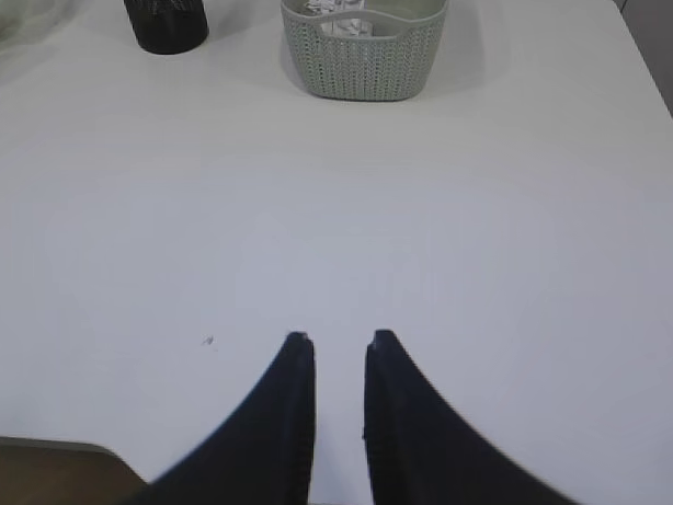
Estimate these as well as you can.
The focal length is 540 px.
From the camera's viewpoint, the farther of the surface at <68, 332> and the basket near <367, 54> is the basket near <367, 54>.
